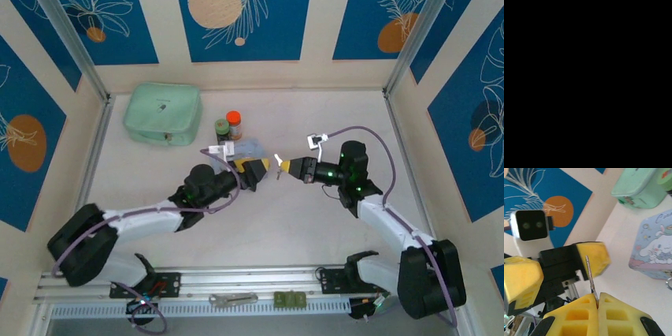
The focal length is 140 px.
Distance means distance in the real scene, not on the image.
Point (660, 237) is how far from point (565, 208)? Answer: ~58.6 centimeters
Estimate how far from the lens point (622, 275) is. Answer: ~42.5 centimeters
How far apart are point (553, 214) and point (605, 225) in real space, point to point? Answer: ~28.4 centimeters
